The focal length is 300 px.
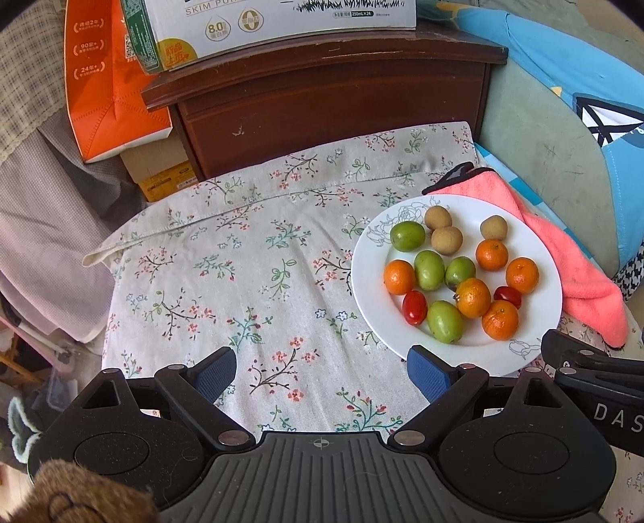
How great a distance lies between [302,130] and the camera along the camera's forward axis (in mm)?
349

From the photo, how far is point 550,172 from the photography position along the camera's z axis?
307 mm

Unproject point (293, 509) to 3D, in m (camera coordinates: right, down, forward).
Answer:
(-0.005, 0.040, 0.040)

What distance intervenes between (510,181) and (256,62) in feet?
1.22

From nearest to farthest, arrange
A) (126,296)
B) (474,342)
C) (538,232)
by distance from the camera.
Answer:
(474,342) → (538,232) → (126,296)

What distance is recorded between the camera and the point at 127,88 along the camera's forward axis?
12.14 inches

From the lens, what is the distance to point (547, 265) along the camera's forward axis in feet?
0.76

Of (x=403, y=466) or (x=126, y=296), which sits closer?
(x=403, y=466)

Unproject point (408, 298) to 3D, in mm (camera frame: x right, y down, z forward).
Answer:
(68, 16, 232)

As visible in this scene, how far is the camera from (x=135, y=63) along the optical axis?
0.989 feet

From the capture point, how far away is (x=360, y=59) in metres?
0.28

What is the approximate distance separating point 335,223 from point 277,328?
13.1 centimetres

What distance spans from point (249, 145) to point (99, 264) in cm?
36.5

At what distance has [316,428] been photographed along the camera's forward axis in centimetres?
20.0

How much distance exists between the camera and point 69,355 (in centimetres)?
55.8

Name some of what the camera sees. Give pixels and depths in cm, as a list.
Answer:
- white plate (535,342): 19.4 cm
- milk carton box (273,28): 26.8 cm
- pink towel (580,274): 22.3 cm
- dark wooden cabinet (330,105): 32.9 cm
- orange bag (108,76): 29.3 cm

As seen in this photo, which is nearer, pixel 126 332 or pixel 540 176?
pixel 126 332

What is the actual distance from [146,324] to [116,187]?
1.066ft
